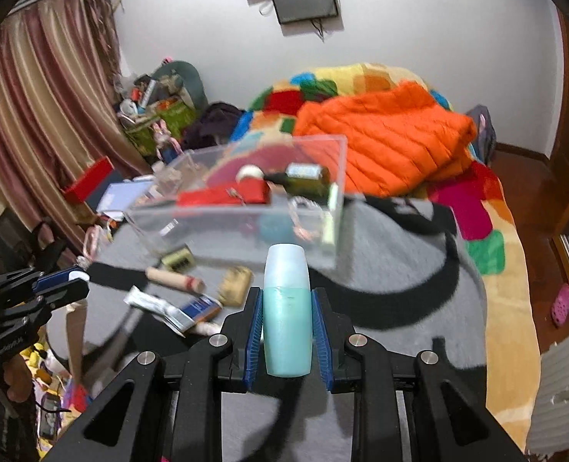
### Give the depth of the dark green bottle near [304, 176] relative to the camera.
11.5 in.

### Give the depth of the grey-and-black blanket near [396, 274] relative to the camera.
8.0 in.

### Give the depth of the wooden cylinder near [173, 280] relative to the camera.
9.2 in.

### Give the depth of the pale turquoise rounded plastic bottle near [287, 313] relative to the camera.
4.2 in.

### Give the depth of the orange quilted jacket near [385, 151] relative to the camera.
17.0 in.

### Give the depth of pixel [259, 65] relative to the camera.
56.3 in.

